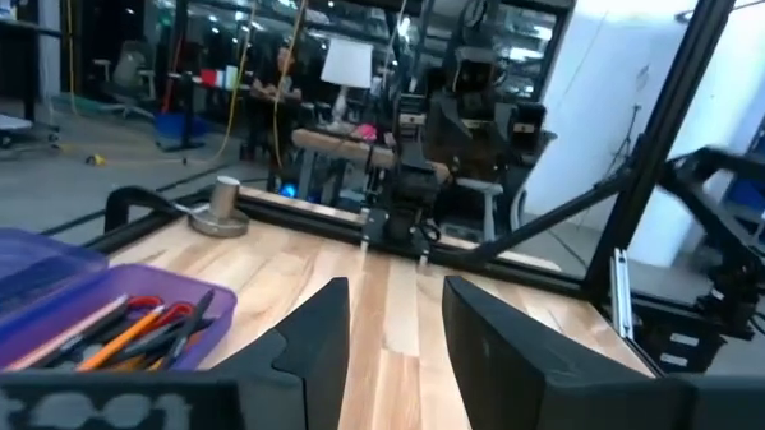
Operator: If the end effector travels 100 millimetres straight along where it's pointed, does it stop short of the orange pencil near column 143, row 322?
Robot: yep
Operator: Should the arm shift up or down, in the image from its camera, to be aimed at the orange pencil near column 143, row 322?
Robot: down
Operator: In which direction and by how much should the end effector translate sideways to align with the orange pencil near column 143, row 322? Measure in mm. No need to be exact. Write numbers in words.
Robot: two hundred thirteen millimetres to the left
